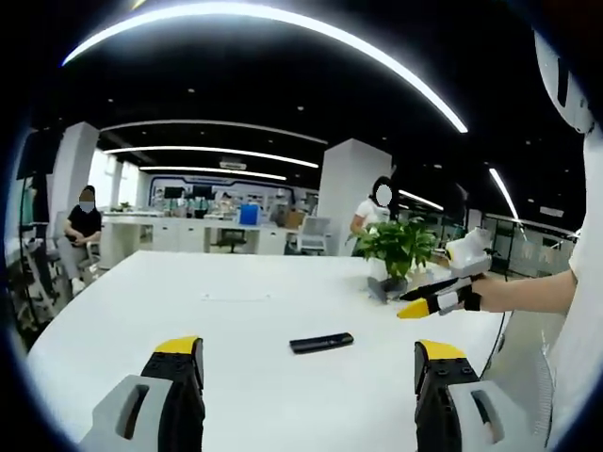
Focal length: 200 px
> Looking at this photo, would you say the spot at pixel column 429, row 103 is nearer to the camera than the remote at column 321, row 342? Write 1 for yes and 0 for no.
0
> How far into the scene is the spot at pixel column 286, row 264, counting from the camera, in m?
1.035m.
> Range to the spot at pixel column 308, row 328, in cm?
46.9cm.
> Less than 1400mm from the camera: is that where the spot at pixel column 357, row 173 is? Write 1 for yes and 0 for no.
0
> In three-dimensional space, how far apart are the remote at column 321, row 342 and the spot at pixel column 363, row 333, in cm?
13.0cm.
